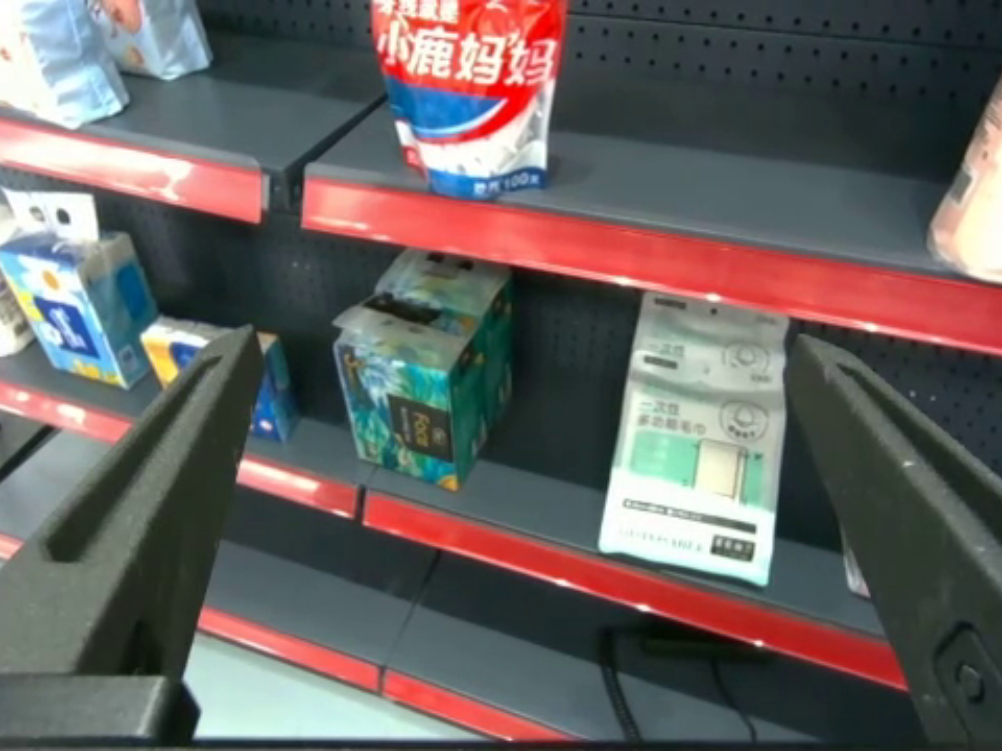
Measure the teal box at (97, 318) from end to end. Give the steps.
Real size ~ 18.9 cm
Endpoints: (57, 238), (130, 384)
Size in the image = sqrt((130 - 57)**2 + (384 - 238)**2) = 163 px
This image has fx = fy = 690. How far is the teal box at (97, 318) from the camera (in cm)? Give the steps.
Depth = focal length * real size / size in the image = 690 * 18.9 / 163 = 80.0 cm
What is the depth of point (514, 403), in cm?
85.5
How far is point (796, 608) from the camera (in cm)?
67.1
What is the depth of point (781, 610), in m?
0.669
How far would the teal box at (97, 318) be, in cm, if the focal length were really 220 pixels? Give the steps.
Depth = focal length * real size / size in the image = 220 * 18.9 / 163 = 25.5 cm
